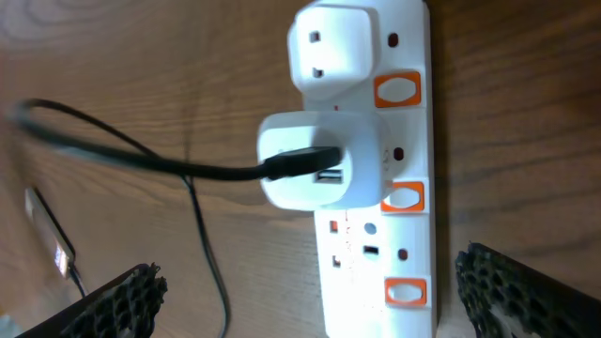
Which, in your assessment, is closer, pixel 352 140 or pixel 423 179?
pixel 352 140

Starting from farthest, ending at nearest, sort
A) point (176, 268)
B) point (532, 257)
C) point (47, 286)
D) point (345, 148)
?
point (47, 286) > point (176, 268) > point (532, 257) > point (345, 148)

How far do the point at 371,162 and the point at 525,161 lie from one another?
0.08 m

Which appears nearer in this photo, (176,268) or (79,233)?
(176,268)

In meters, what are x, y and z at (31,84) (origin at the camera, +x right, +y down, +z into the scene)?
(-0.395, -0.123, 0.448)

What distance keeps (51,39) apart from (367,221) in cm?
45.8

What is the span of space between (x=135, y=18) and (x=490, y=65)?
0.974 feet

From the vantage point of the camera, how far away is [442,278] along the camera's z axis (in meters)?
0.18

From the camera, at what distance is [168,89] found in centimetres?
27.9

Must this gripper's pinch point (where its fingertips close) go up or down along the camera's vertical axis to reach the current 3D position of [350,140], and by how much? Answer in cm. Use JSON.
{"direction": "up", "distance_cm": 4.6}

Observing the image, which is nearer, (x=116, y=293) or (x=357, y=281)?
(x=116, y=293)

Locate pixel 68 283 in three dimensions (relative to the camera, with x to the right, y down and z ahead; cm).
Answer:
(-40.6, 20.5, 53.4)

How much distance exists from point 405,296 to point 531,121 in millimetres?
108

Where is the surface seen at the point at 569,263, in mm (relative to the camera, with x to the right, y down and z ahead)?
(130, 46, 145)

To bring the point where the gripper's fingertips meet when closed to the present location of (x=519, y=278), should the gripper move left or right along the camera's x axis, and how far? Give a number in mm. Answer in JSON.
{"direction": "right", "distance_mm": 52}

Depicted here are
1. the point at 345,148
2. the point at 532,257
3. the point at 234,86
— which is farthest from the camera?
the point at 234,86

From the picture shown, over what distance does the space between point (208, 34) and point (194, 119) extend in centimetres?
7.2

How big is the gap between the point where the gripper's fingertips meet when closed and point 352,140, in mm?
63

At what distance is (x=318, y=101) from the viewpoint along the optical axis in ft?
0.55

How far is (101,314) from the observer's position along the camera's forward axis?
0.07 meters

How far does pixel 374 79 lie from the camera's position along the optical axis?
0.492 ft

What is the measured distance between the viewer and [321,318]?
9.21 inches

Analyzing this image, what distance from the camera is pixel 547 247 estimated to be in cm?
14.8

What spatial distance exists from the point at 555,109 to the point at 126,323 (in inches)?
7.23

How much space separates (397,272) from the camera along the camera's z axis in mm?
165

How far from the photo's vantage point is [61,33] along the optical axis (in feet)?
1.21

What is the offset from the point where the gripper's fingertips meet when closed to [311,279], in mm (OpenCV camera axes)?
(11, 50, 137)
